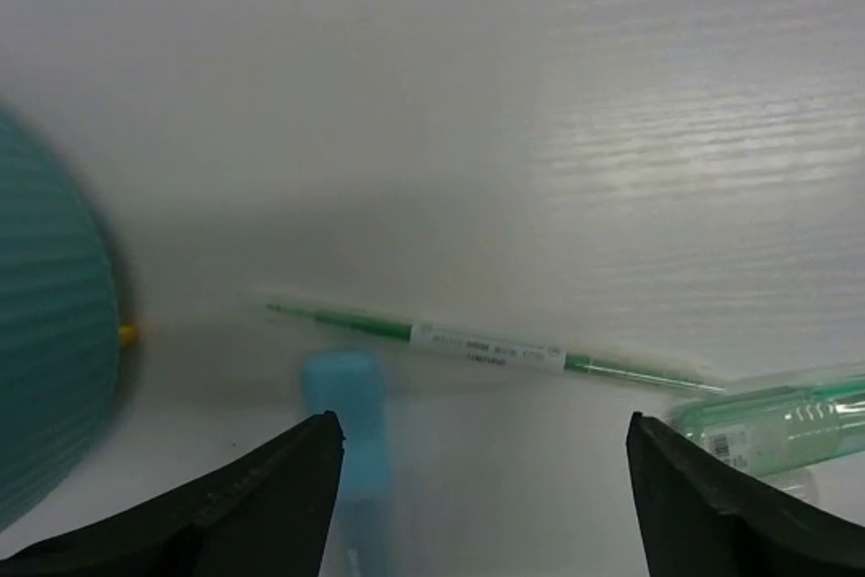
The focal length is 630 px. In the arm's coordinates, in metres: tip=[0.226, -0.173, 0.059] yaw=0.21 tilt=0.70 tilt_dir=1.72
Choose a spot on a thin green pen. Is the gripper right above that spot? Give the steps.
Thin green pen: at (459, 342)
Going straight down, the gripper lands at: (480, 379)
Error right in the image ≈ -0.006 m
Error up in the image ≈ 0.012 m
Image right, in the arm's axes = (cos(yaw), sin(yaw)) = (cos(0.21), sin(0.21)) = (0.978, 0.208)
Image up, in the arm's axes = (-sin(yaw), cos(yaw)) = (-0.208, 0.978)
Move = error right · image right + error up · image up = -0.006 · (0.978, 0.208) + 0.012 · (-0.208, 0.978) = (-0.008, 0.010) m
Goal = tip + move = (0.226, -0.173) + (-0.008, 0.010) = (0.218, -0.163) m
Length of the move = √((-0.008)² + 0.010²) = 0.013 m
Lined up (within 0.02 m)? 0.013 < 0.02, so yes
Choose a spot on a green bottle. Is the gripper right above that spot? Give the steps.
Green bottle: at (791, 421)
Going straight down, the gripper lands at: (480, 379)
Error right in the image ≈ 0.099 m
Error up in the image ≈ -0.014 m
Image right, in the arm's axes = (cos(yaw), sin(yaw)) = (cos(0.21), sin(0.21)) = (0.978, 0.208)
Image up, in the arm's axes = (-sin(yaw), cos(yaw)) = (-0.208, 0.978)
Move = error right · image right + error up · image up = 0.099 · (0.978, 0.208) + (-0.014) · (-0.208, 0.978) = (0.100, 0.007) m
Goal = tip + move = (0.226, -0.173) + (0.100, 0.007) = (0.326, -0.166) m
Length of the move = √(0.100² + 0.007²) = 0.100 m
Lined up (within 0.02 m)? 0.100 ≥ 0.02, so no
